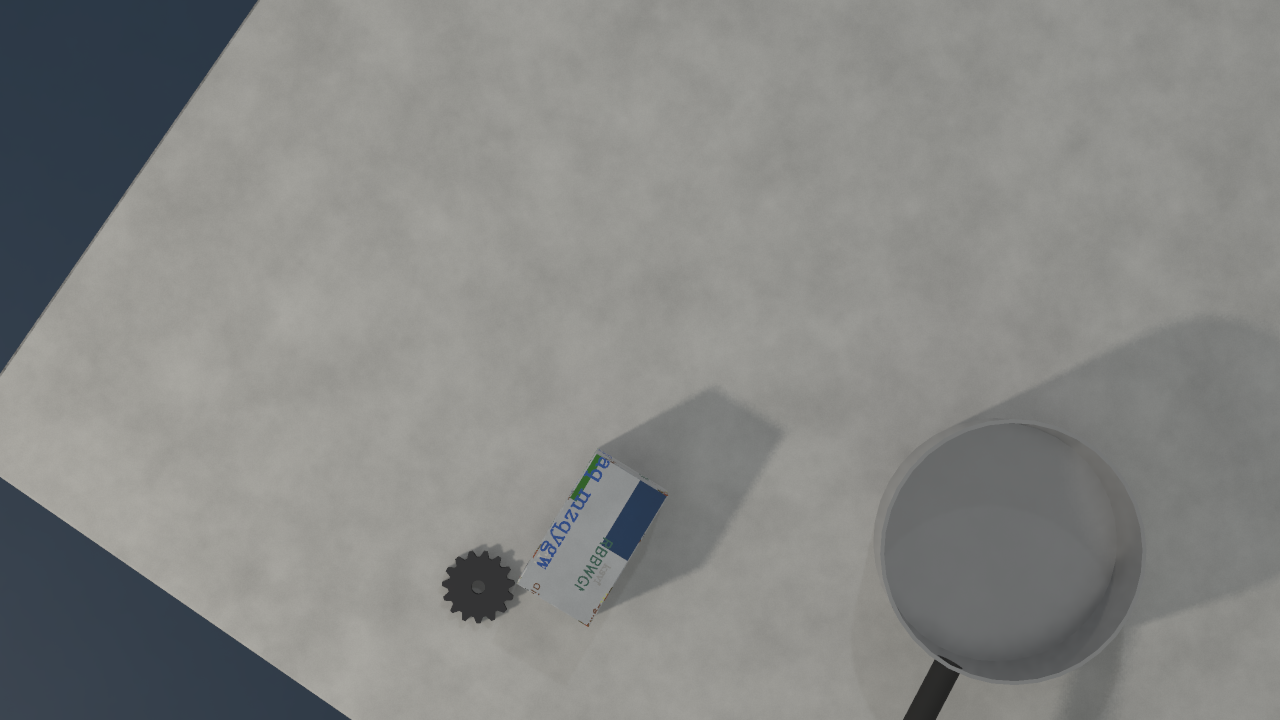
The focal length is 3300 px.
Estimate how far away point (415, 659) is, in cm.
259.5
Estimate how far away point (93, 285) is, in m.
2.59
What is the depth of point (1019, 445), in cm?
258.8
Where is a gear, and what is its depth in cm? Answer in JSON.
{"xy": [471, 598], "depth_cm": 258.4}
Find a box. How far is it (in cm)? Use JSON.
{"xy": [593, 537], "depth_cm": 251.4}
